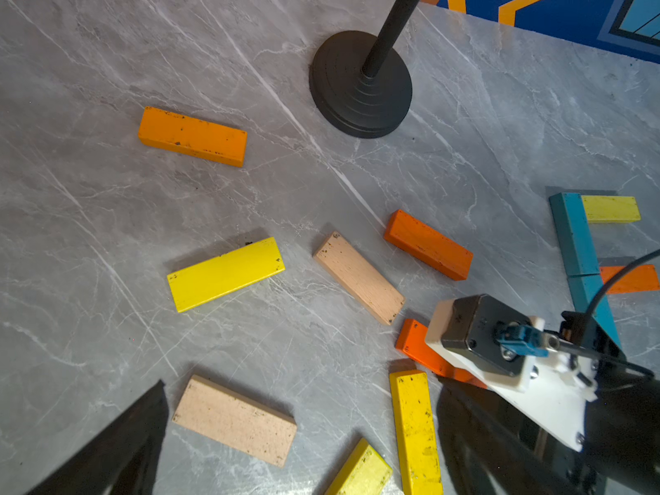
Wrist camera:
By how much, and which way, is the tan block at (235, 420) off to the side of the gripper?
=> left by 5 centimetres
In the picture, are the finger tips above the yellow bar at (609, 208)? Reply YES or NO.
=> NO
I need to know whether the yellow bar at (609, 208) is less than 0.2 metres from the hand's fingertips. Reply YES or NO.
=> NO
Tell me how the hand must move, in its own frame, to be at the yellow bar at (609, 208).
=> right by 37 centimetres; down by 3 centimetres; forward by 25 centimetres
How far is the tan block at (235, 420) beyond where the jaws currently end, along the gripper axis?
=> ~7 centimetres
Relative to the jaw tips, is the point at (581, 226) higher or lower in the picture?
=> higher
